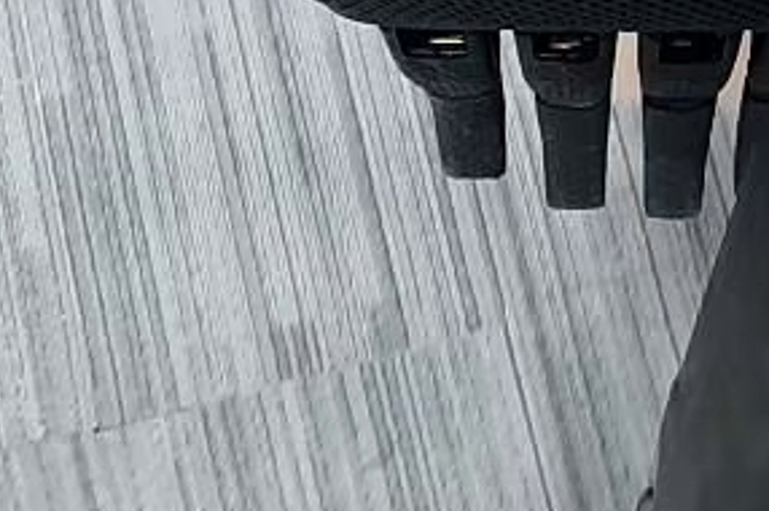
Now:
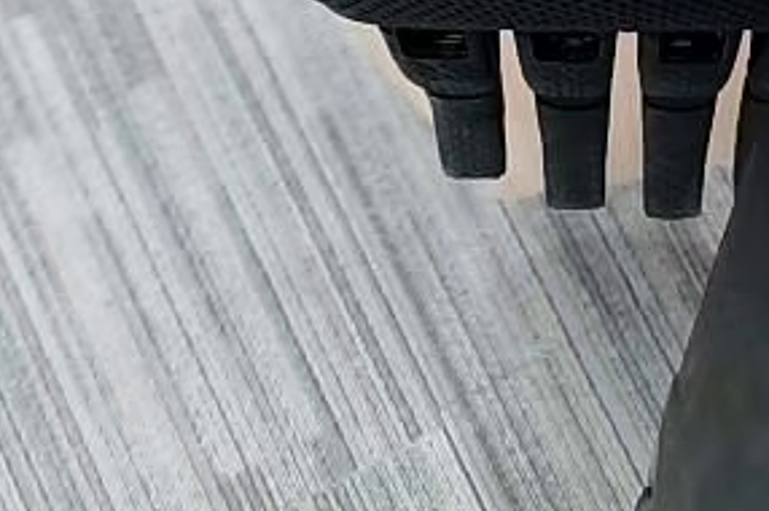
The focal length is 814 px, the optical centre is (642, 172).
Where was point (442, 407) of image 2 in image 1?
[507, 305]
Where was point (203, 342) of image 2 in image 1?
[283, 185]
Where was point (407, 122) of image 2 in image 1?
hidden
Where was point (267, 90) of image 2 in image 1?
out of view
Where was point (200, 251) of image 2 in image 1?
[298, 93]
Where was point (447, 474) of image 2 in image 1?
[498, 374]
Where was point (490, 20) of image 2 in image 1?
on the gripper
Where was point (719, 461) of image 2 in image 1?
on the gripper
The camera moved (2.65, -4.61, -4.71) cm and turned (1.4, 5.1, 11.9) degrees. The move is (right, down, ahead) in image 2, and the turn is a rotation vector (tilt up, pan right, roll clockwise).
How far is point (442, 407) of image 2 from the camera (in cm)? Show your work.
Same point in image 1: (507, 305)
Lens distortion: small
Without the rotation = (507, 305) rotated by (-1.4, -5.1, -11.9) degrees = (464, 361)
Disparity in y = 361 - 407 = -46 px
Pixels from centre = 361 - 172 = 189 px
Depth = (focal length * move down - pixels from centre * move ahead) / disparity = (814 * (-4.61) - 189 * (-4.71)) / (-46) = (-3752.54 - (-890.19)) / (-46) = -2862.35 / (-46) = 62.2 cm
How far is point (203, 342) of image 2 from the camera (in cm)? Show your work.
Same point in image 1: (283, 185)
Lens distortion: small
Without the rotation = (283, 185) rotated by (-1.4, -5.1, -11.9) degrees = (206, 291)
Disparity in y = 291 - 342 = -51 px
Pixels from centre = 291 - 172 = 119 px
Depth = (focal length * move down - pixels from centre * move ahead) / disparity = (814 * (-4.61) - 119 * (-4.71)) / (-51) = (-3752.54 - (-560.49)) / (-51) = -3192.05 / (-51) = 62.6 cm
